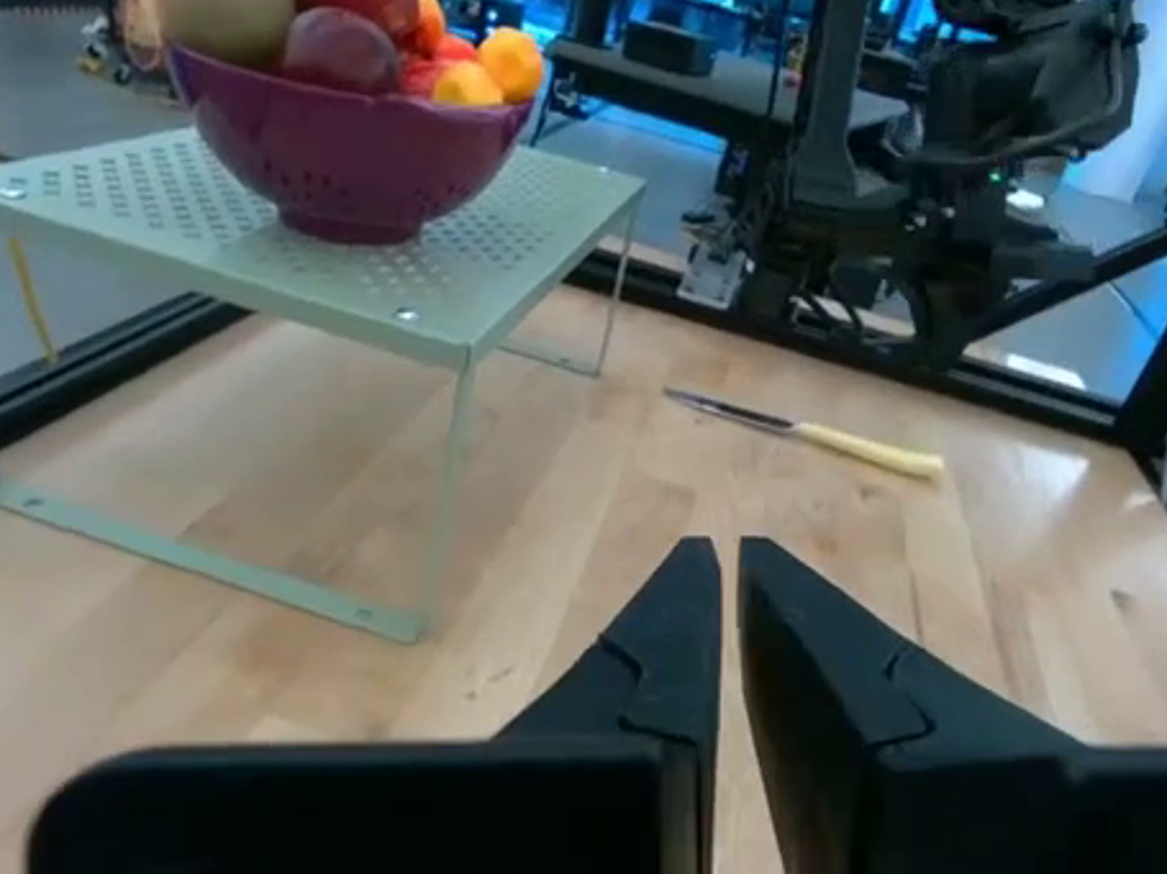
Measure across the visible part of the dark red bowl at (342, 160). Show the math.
Real size ≈ 11.2 cm
Edges: (200, 132), (491, 181)
Size in pixels = sqrt((491 - 200)^2 + (181 - 132)^2) = 295 px
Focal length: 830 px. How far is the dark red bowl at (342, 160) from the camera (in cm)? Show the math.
Depth = focal length * real size / size in pixels = 830 * 11.2 / 295 = 31.5 cm
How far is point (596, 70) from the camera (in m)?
1.221
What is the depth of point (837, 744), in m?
0.067
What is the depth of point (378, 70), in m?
0.303
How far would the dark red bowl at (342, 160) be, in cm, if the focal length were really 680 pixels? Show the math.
Depth = focal length * real size / size in pixels = 680 * 11.2 / 295 = 25.8 cm
